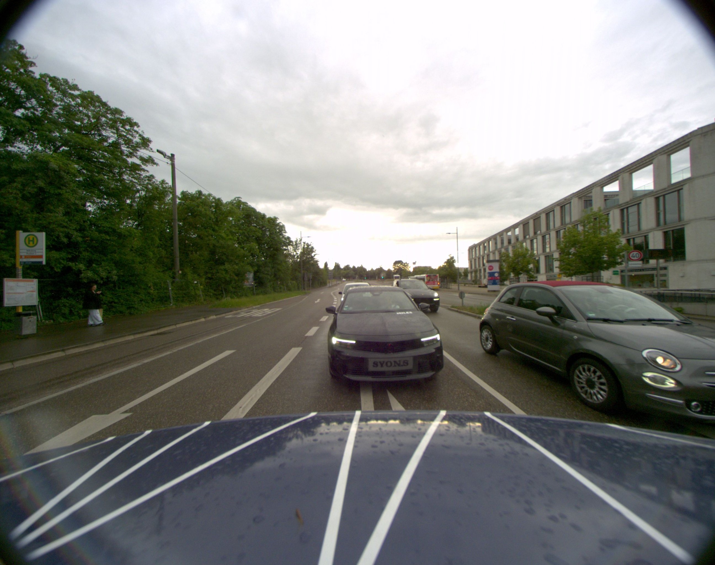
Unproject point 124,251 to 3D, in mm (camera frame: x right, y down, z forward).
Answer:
(-12975, -1886, 13911)

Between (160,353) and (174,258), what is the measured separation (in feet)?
52.1

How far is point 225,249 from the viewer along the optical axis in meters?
25.5

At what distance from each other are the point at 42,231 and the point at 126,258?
354 cm

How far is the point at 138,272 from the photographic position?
13800 mm

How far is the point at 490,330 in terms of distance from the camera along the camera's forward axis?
4.99 m

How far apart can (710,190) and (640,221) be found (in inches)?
274

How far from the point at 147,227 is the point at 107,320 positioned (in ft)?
25.6

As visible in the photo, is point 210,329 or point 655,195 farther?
point 655,195

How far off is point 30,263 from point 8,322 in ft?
13.0

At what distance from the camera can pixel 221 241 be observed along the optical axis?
2483 cm

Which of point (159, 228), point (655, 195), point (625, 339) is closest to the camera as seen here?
point (625, 339)

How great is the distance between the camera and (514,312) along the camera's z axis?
4.51m

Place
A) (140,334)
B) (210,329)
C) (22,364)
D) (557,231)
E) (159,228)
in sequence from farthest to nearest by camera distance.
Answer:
(557,231), (159,228), (210,329), (140,334), (22,364)

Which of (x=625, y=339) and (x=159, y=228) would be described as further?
(x=159, y=228)

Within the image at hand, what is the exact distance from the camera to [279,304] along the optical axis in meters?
22.1

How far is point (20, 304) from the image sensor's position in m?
7.81

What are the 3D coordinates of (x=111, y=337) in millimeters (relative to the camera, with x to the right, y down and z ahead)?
(-8374, 1763, 8479)

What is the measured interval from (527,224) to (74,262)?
66864mm

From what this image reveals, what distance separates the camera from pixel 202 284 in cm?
2136

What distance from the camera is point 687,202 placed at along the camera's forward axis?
2443cm

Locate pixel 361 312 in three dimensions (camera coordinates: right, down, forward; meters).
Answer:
(0.06, 0.63, 5.80)

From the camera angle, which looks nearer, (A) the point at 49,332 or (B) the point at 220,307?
(A) the point at 49,332
